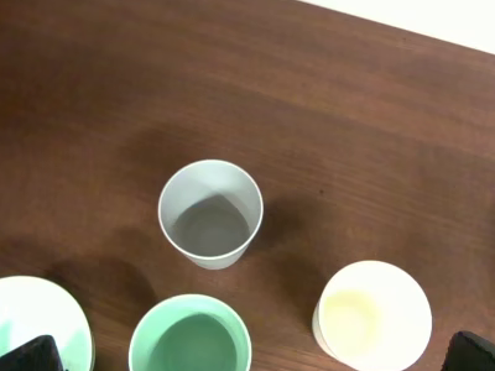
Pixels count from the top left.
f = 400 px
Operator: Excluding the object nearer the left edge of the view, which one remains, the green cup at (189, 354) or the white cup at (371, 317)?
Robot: the white cup
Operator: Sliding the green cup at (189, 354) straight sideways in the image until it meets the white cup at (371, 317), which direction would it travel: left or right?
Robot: right
